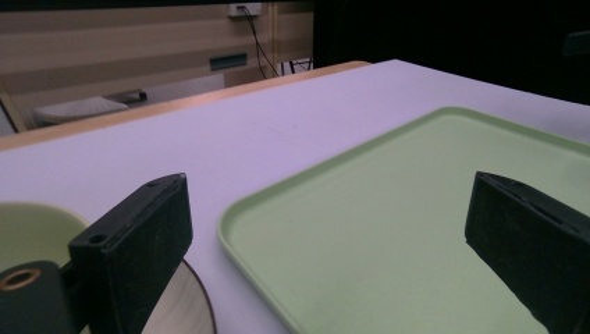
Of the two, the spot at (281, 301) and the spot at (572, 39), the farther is the spot at (572, 39).
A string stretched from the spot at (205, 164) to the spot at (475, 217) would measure 252 mm.
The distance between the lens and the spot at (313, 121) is 388 mm.
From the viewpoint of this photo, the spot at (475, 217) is 90 mm away.
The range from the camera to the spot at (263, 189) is 244 mm.
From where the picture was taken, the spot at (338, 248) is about 209 mm away.
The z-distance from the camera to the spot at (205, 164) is 297 mm.
